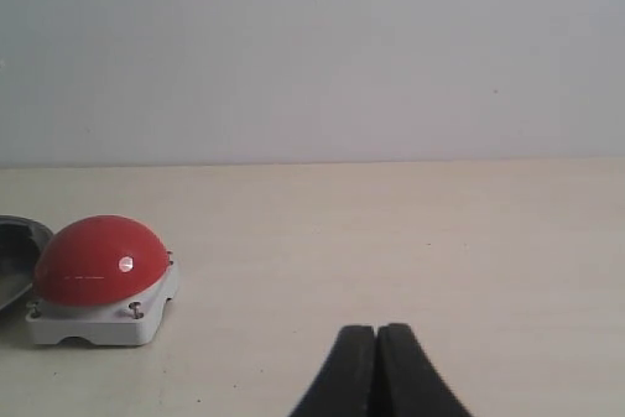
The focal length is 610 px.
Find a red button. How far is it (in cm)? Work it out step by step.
Pixel: (99, 261)
Edge pixels: (101, 345), (103, 215)
Size in the image = √((103 - 101)² + (345 - 215)²) = 130 px
Real size ≈ 9.1 cm
Depth = focal length × real size / size in the image = 610 × 9.1 / 130 = 42.7 cm
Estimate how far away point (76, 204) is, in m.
0.636
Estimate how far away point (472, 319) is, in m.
0.451
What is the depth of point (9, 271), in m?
0.515
